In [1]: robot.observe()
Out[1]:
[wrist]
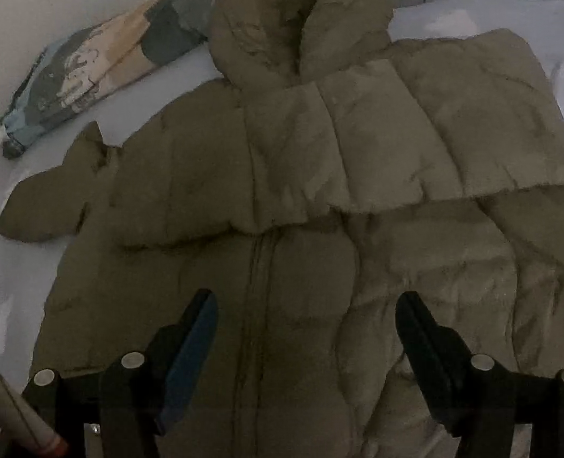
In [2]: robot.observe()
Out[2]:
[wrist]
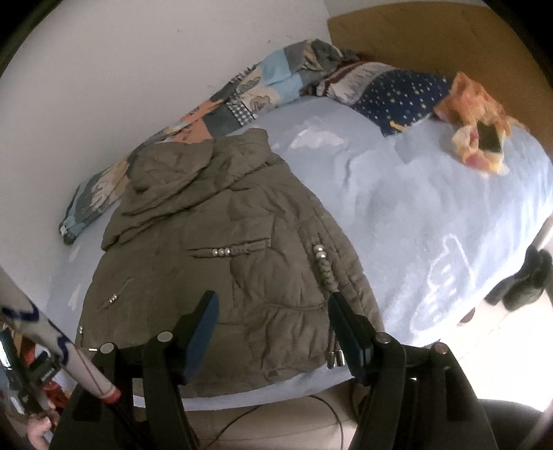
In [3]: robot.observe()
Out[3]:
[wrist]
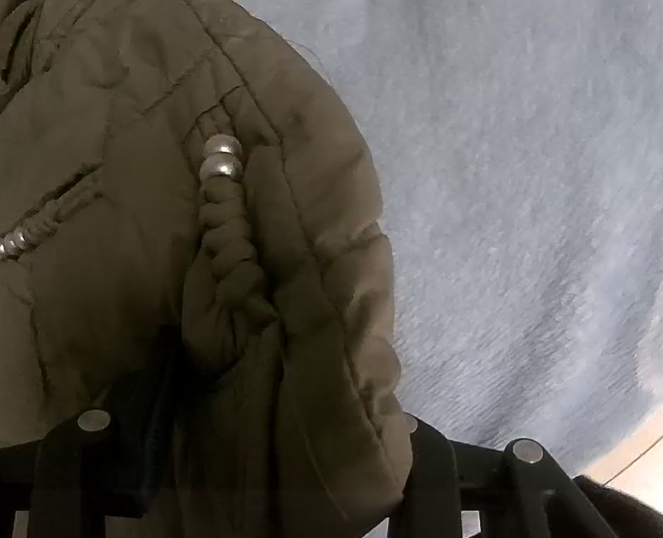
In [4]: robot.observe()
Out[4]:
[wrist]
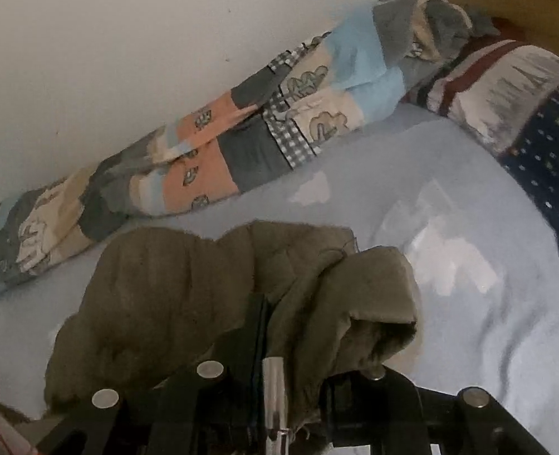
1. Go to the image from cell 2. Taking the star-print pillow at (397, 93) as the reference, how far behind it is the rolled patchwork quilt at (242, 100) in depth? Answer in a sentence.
The rolled patchwork quilt at (242, 100) is 318 mm farther back.
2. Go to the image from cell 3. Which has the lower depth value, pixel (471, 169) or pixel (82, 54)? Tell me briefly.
Closer: pixel (471, 169)
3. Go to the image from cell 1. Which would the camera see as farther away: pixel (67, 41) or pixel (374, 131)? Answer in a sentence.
Pixel (67, 41) is farther.
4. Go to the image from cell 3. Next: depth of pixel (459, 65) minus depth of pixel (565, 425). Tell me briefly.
Roughly 25 mm farther from the camera.
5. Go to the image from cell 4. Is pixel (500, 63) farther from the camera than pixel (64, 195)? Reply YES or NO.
NO
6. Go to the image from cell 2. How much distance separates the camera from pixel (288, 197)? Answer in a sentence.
Pixel (288, 197) sits about 286 mm away.
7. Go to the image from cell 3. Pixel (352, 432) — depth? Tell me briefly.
73 mm from the camera.
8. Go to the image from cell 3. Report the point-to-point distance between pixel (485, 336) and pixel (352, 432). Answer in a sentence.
The distance is about 63 mm.
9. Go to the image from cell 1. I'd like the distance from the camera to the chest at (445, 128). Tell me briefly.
204 mm or so.
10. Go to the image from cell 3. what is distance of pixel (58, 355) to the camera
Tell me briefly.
129 mm or so.
